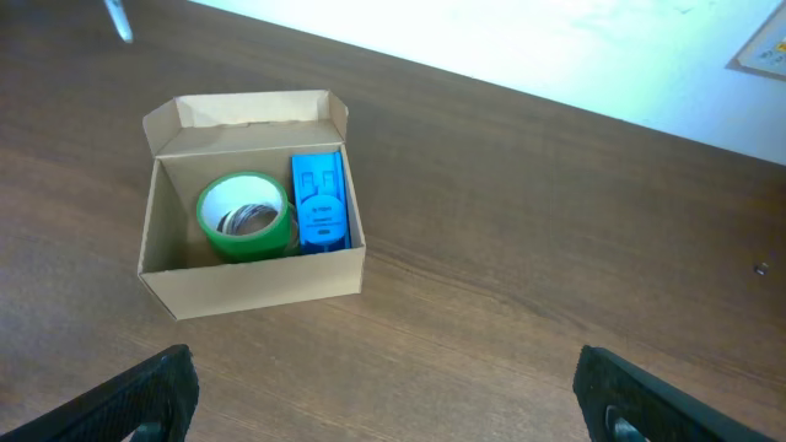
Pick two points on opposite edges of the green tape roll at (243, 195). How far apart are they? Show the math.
Real size ≈ 9.1 cm
Edge pixels: (197, 217), (289, 217)
Size in the image = 289 − 197 = 92 px
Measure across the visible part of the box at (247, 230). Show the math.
Real size ≈ 24.3 cm
Edge pixels: (229, 95), (258, 307)
Size in the image = √((258 − 229)² + (307 − 95)²) = 214 px
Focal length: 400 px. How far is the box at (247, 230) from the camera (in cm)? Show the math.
Distance from the camera = focal length × real size / size in the image = 400 × 24.3 / 214 = 45.4 cm
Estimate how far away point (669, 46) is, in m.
0.585
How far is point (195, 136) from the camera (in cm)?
43.5
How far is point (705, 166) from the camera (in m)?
0.646
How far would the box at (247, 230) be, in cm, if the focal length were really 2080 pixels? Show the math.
Distance from the camera = focal length × real size / size in the image = 2080 × 24.3 / 214 = 236.2 cm
